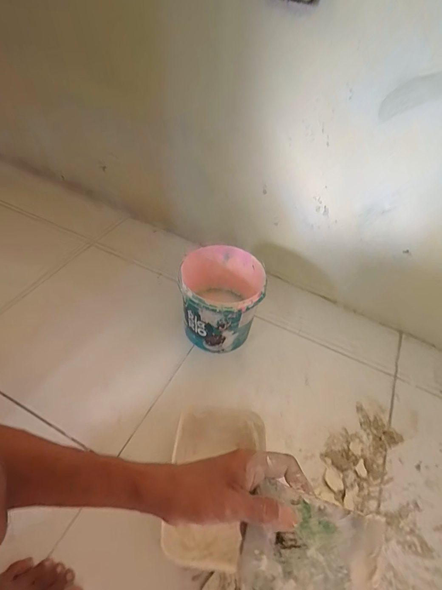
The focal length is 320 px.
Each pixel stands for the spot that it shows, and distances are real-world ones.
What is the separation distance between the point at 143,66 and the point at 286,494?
0.583 metres

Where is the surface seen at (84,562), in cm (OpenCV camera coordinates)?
(-18.8, 36.7, 44.0)

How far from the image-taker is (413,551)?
47.3 centimetres

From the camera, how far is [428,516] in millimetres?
505

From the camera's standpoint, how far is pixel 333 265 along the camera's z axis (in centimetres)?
74.8

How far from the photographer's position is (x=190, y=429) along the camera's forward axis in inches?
20.76

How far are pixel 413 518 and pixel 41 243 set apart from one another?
4.284ft

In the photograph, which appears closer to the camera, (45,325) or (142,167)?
(45,325)

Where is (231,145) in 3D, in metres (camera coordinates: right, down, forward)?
(0.028, -0.391, 0.840)

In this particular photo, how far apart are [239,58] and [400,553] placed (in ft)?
2.691

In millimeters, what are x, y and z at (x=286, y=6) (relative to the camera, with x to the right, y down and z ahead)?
(100, -442, 490)

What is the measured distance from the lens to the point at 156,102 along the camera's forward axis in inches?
26.66

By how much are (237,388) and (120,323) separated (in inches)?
17.55

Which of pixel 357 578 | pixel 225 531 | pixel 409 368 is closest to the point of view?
pixel 357 578

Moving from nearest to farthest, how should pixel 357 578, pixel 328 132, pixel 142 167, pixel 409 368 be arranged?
pixel 357 578, pixel 328 132, pixel 409 368, pixel 142 167

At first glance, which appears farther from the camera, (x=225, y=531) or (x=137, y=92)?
(x=137, y=92)

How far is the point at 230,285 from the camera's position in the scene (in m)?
0.716

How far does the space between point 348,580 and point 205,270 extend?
1.797 ft

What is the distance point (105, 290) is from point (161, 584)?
2.119 ft

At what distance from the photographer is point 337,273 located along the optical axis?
753mm

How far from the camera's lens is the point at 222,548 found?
44.6 centimetres

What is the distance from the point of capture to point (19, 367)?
935 millimetres

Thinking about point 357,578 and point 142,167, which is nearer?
point 357,578
